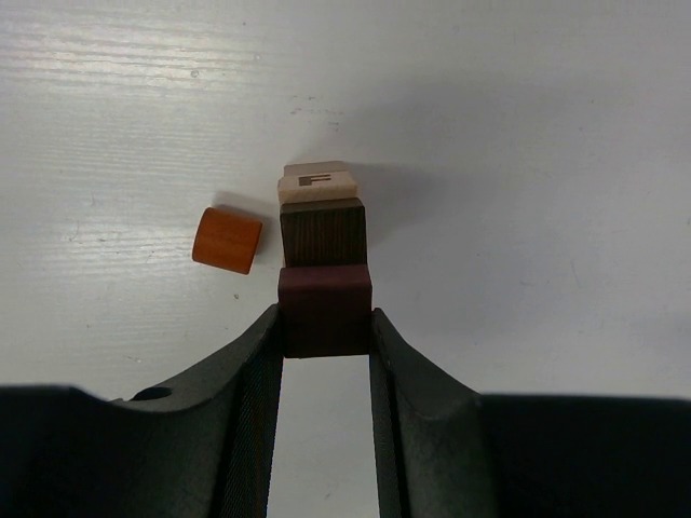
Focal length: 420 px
Input: Less than 200 mm from the camera: is that where the maroon block located at (325, 309) is? Write 1 for yes and 0 for no.
Output: 1
Input: how far apart point (688, 124) and the maroon block located at (325, 309)
[millimetres] Roughly is fine.
Output: 250
Input: What's the range from the camera to the dark brown block located at (323, 230) in millimetres? Roughly is fine.
Output: 148
Input: Which object has the greater depth, point (219, 236) or point (132, 305)?
Output: point (132, 305)
Input: Pick the farther one: the tan lettered block located at (317, 181) or point (537, 50).
Output: point (537, 50)
Input: What's the distance to the table located at (541, 130) from the camera position in millimetres? Roughly is fine.
Output: 234
Input: Is the separation between point (341, 377) and the camera under 150 mm? Write 1 for yes and 0 for no.
Output: 0
